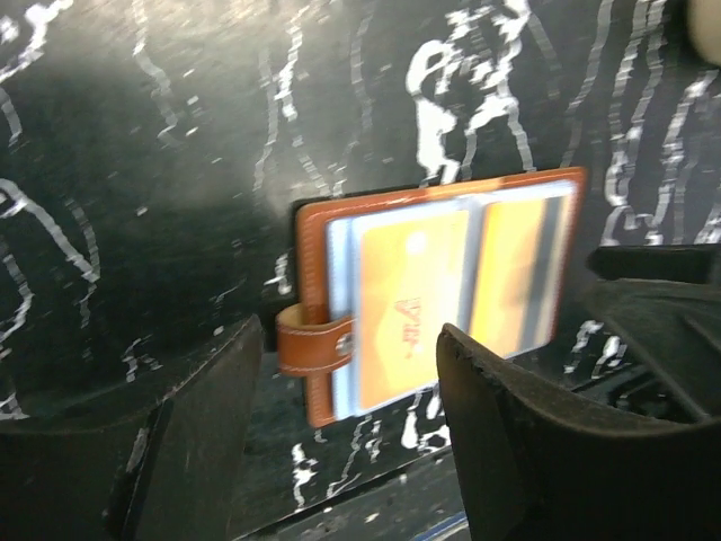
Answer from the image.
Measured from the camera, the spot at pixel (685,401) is 0.172 metres away.
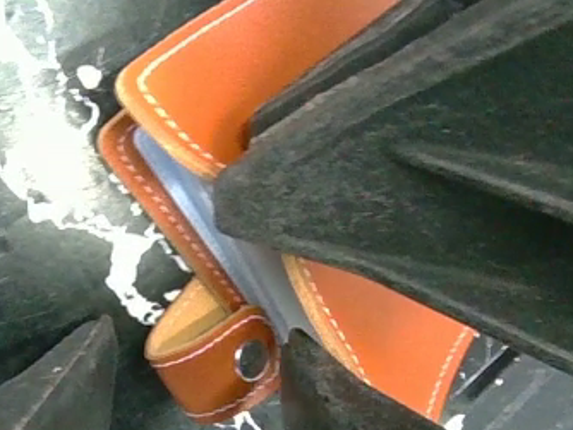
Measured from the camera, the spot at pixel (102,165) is 0.138 metres away.
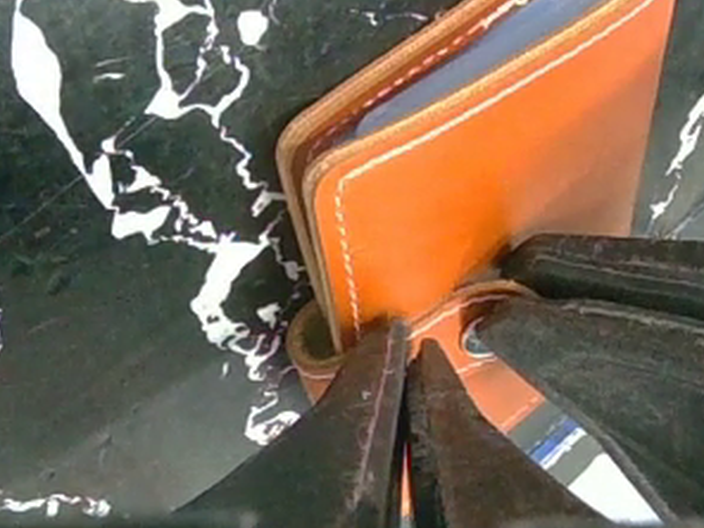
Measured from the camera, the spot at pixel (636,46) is 0.141 metres away.
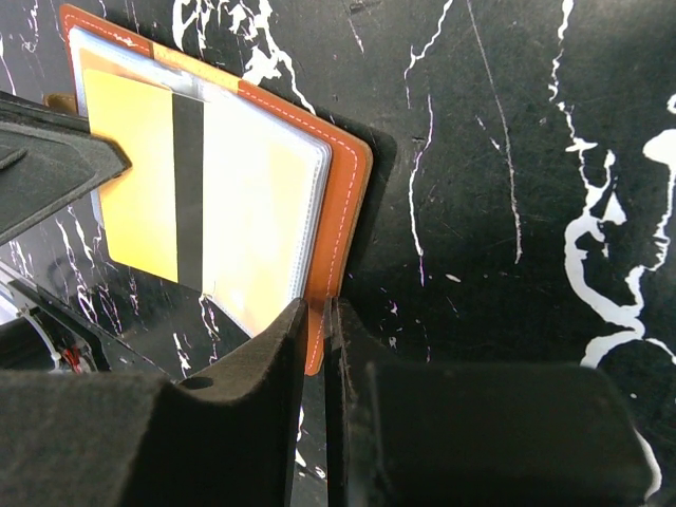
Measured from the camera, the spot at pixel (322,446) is 0.198 metres away.
